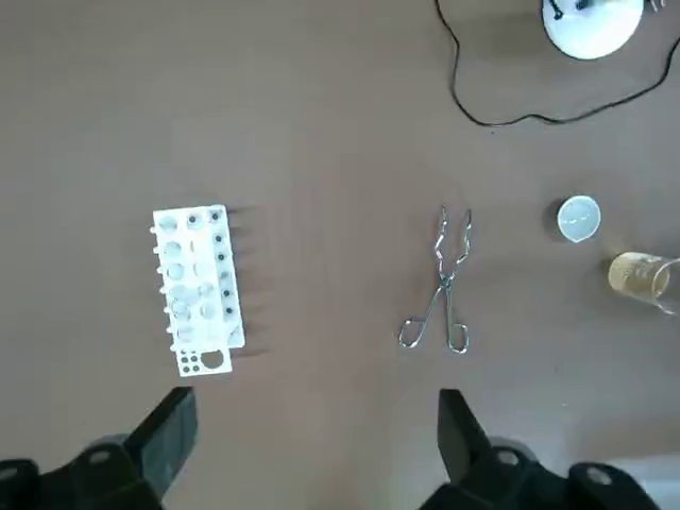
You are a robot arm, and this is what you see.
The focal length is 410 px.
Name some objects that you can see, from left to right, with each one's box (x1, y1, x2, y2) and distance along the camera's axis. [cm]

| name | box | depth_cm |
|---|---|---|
| white plastic test tube rack | [151, 205, 244, 377] | 52.8 |
| round white base | [543, 0, 644, 60] | 57.3 |
| glass beaker | [608, 252, 680, 314] | 56.9 |

